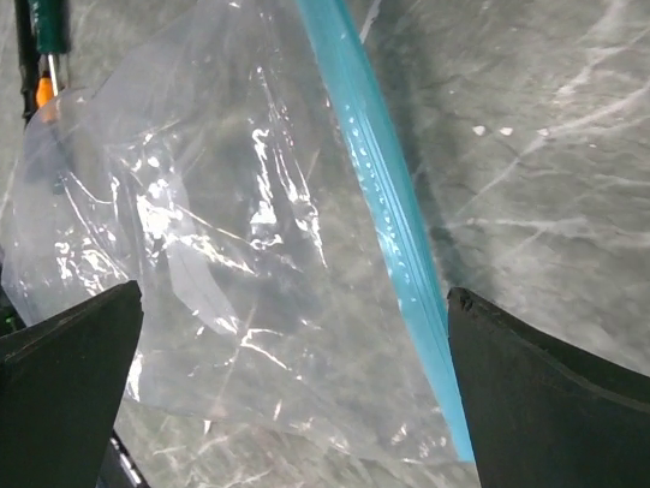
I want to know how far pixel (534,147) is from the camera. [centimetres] 19.0 cm
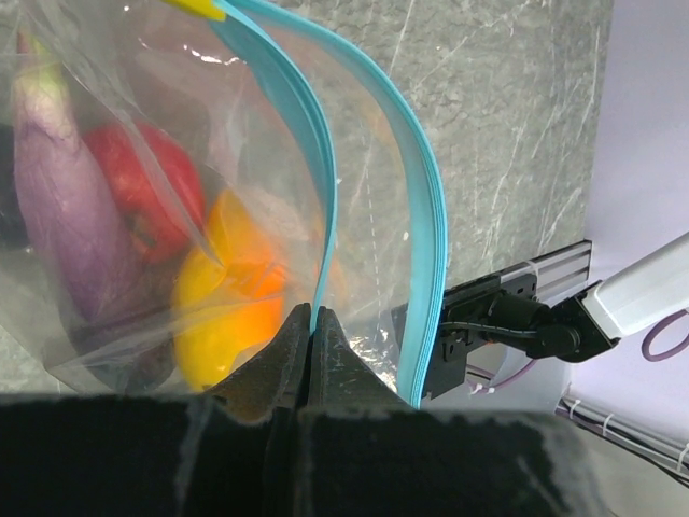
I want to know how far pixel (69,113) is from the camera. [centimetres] 25.6 cm
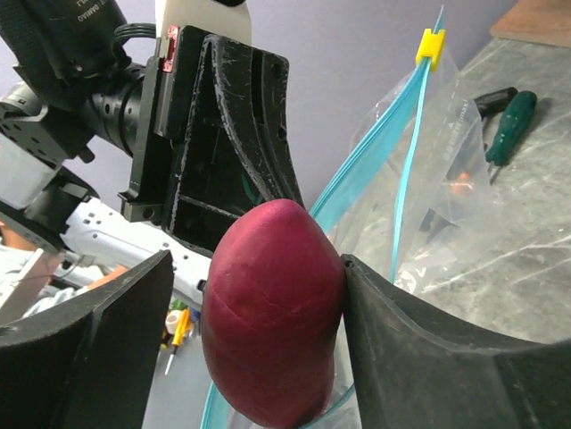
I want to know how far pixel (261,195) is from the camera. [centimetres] 17.9 cm
